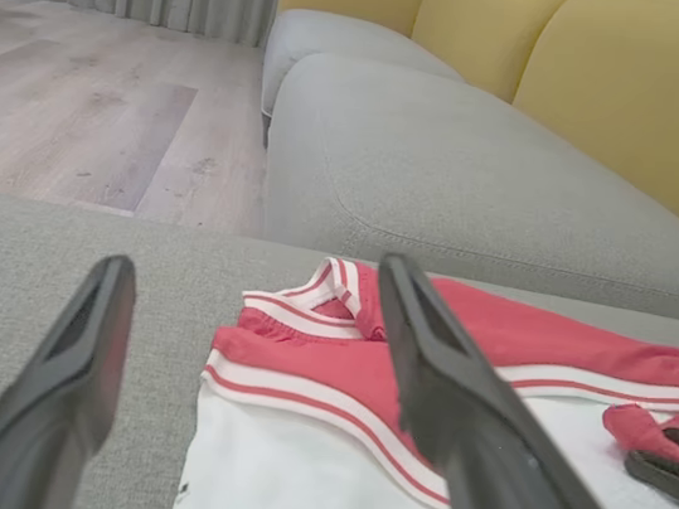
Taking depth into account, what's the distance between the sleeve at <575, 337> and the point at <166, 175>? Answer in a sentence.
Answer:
The straight-line distance between the sleeve at <575, 337> and the point at <166, 175> is 122.7cm.
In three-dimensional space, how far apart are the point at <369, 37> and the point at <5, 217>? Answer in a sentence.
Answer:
The real-world distance between the point at <369, 37> and the point at <5, 217> is approximately 186.6cm.
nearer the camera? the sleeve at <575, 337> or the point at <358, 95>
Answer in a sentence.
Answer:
Checking the sleeve at <575, 337> against the point at <358, 95>, the one with less depth is the sleeve at <575, 337>.
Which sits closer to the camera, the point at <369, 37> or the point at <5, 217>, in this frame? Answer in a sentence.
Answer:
Checking the point at <369, 37> against the point at <5, 217>, the one with less depth is the point at <5, 217>.
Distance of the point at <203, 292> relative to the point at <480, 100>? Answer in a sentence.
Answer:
The distance separating the point at <480, 100> and the point at <203, 292> is roughly 116.0cm.
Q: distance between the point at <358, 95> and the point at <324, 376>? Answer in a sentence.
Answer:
In the real scene, the point at <358, 95> and the point at <324, 376> are separated by 90.7cm, point to point.
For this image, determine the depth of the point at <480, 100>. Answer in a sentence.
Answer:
The point at <480, 100> appears at a camera distance of 138.6cm.
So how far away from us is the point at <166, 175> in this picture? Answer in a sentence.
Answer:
In camera coordinates, the point at <166, 175> has a depth of 145.4cm.
